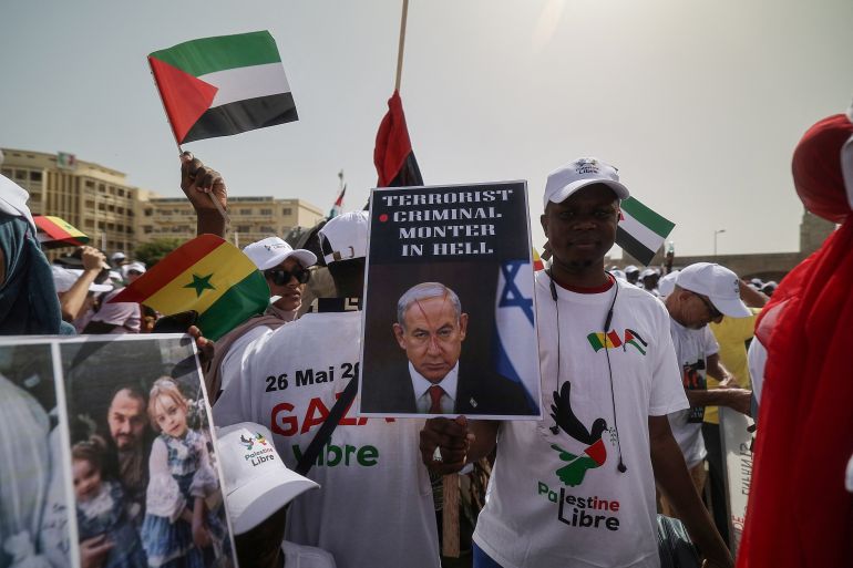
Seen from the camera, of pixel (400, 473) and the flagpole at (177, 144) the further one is the flagpole at (177, 144).
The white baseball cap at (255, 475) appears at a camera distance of 0.97 m.
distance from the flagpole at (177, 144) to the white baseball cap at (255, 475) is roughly 1.01 m
